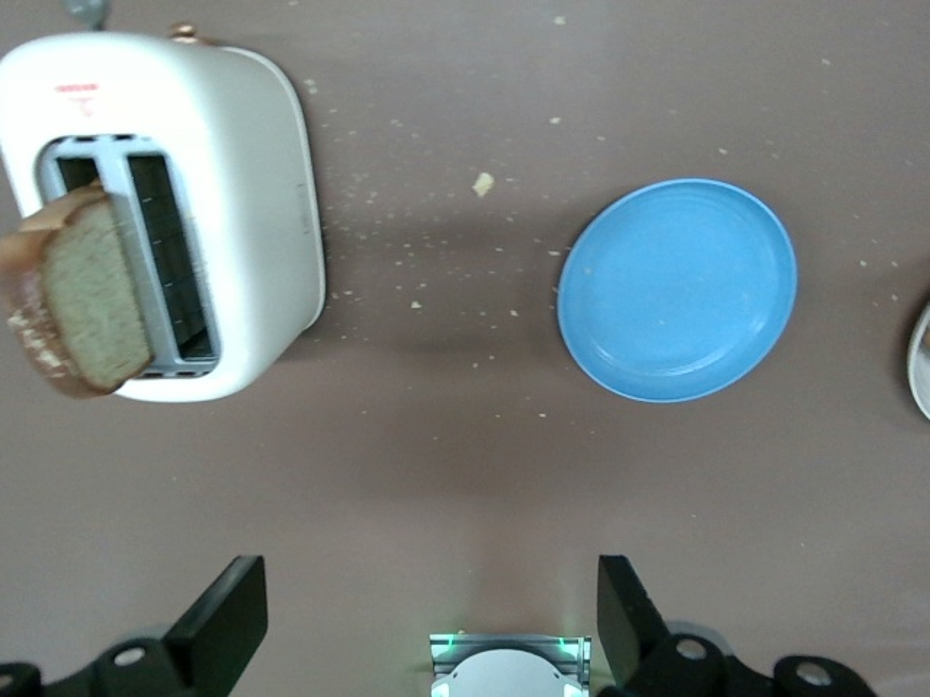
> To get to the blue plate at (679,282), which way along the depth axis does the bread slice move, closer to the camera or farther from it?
Farther.
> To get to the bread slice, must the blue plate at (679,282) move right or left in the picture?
Left.
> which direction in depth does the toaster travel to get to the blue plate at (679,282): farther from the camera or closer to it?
Farther.
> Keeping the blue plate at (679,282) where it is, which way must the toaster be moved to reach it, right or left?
Right.
